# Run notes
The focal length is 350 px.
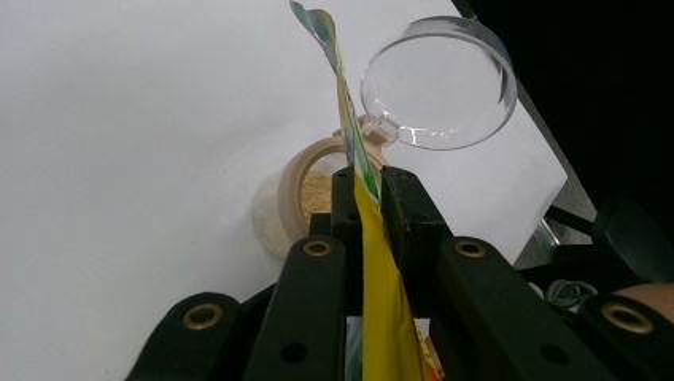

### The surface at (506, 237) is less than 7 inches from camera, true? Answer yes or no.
no

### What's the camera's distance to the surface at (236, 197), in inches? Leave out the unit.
10.7

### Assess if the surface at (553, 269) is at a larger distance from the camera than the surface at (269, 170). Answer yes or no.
yes

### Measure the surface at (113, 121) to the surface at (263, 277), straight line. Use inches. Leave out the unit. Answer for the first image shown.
6.2

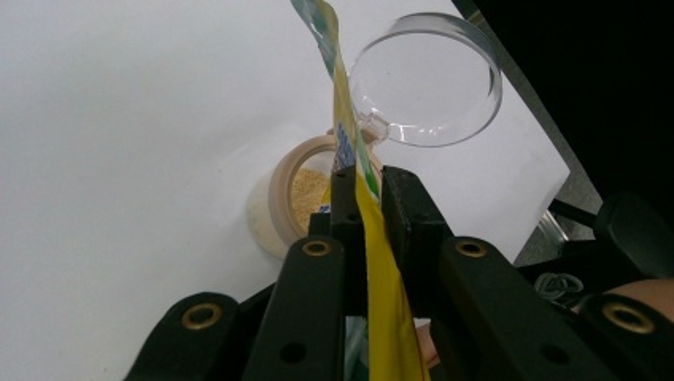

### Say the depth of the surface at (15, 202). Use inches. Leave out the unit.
8.6

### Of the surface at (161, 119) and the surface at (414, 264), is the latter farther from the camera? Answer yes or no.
no

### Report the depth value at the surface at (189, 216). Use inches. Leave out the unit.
10.2

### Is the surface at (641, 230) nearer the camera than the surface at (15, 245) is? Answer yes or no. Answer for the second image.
no

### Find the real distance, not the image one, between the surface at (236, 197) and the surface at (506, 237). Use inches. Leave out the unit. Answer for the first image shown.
11.8

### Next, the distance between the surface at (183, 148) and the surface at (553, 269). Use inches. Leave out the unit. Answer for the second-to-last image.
18.1

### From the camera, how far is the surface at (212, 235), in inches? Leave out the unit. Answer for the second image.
10.4

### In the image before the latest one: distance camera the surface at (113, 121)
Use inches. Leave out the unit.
9.6

